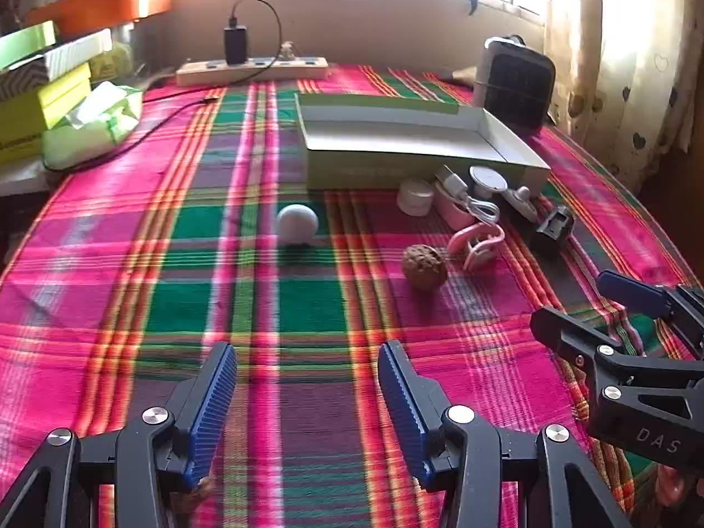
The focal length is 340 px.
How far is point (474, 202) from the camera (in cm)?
22.5
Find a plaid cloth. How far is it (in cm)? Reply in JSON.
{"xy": [151, 259], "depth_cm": 21.1}
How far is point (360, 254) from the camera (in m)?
0.219
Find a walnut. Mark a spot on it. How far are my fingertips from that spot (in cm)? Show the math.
Where the fingertips would meet: pixel (305, 351), depth ≈ 13.1 cm
Walnut: pixel (424, 266), depth ≈ 18.2 cm
Forward = object depth - fingertip depth = 18.2 - 13.1 = 5.1 cm
Right of the fingertips ≈ 6.6 cm
Down from the fingertips ≈ -3.2 cm
Straight-line distance = sqrt(forward^2 + right^2 + down^2) = sqrt(5.1^2 + 6.6^2 + (-3.2)^2) = 8.9 cm
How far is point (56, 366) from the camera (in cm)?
15.0
